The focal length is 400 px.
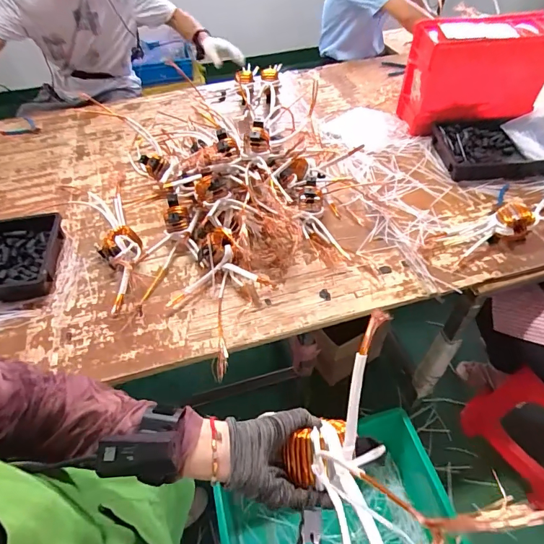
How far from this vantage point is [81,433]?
1.226 feet

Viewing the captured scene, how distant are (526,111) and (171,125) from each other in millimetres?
1126

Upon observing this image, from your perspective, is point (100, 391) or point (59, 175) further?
point (59, 175)

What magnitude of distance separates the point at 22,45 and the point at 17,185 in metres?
0.706

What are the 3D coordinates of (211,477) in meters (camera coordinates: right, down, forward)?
(-0.057, 0.193, 0.376)

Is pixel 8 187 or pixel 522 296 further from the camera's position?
pixel 8 187

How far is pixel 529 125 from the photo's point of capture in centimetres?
120.3

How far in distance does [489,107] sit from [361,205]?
54.8cm

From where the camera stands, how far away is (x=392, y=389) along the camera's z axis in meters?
1.561

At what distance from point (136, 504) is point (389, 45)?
209.8 cm

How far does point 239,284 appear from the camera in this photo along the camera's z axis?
902 mm

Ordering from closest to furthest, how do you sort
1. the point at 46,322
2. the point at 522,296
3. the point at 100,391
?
1. the point at 100,391
2. the point at 46,322
3. the point at 522,296

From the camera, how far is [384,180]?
45.13 inches

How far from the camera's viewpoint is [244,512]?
1080 mm

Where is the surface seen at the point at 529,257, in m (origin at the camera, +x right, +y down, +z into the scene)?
(0.609, -0.035, 0.944)

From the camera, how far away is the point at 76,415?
379mm

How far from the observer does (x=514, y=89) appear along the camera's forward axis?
1163mm

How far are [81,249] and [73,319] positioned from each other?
0.705 feet

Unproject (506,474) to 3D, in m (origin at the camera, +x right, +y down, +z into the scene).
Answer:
(0.712, 0.613, 1.212)

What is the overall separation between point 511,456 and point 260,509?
77.4 cm

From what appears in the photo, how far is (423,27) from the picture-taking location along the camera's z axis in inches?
45.25

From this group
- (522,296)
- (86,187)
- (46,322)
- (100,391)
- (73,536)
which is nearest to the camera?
(73,536)

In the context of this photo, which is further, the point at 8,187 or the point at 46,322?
the point at 8,187
